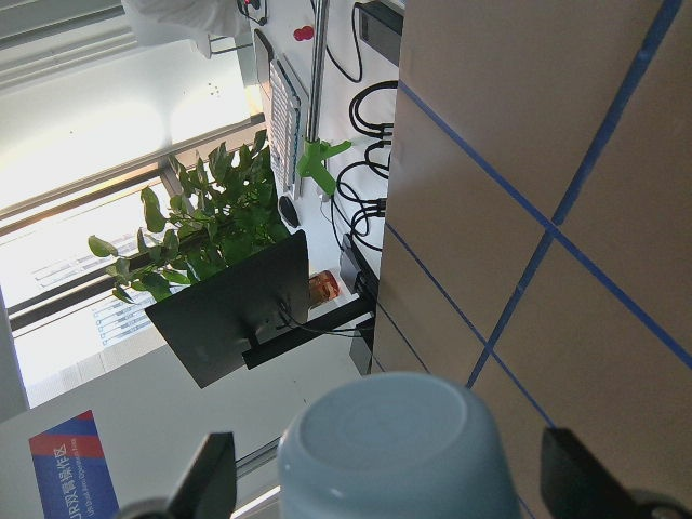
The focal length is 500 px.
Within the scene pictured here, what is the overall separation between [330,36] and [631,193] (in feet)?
1.99

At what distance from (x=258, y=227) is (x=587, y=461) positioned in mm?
2937

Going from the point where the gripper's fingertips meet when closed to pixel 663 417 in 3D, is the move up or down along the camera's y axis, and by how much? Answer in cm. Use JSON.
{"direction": "down", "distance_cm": 7.4}

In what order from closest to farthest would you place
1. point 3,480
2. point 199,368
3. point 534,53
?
point 534,53 < point 199,368 < point 3,480

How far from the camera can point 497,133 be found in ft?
1.46

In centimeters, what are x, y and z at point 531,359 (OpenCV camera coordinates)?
(20.3, 11.1, 55.9)

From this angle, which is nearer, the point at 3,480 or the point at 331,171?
the point at 331,171

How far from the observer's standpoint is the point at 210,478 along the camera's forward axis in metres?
0.12

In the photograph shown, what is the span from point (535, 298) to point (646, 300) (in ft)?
0.42

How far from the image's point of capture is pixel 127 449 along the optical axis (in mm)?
2353

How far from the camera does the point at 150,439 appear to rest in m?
2.38

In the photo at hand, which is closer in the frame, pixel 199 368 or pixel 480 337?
pixel 480 337

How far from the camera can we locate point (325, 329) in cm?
113.9

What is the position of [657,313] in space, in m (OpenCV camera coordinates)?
(0.231, 0.040, 0.374)

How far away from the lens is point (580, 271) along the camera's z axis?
16.88 inches

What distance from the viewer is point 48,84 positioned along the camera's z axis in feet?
10.08

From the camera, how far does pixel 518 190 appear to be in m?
0.45

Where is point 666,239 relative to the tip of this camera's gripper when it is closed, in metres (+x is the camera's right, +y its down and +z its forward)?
(0.204, -0.071, 0.180)

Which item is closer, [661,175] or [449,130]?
[661,175]

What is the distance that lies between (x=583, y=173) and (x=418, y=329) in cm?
47.8

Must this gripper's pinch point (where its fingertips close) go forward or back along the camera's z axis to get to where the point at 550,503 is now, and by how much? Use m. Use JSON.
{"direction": "back", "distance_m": 0.021}

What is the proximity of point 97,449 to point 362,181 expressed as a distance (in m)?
2.12

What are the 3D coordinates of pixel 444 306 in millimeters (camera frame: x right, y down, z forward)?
(133, 65, 695)

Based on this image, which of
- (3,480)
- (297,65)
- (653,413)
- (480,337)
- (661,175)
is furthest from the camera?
(3,480)

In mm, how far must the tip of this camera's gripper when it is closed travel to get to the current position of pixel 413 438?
23

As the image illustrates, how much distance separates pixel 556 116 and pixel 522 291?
198mm

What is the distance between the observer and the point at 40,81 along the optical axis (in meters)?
3.04
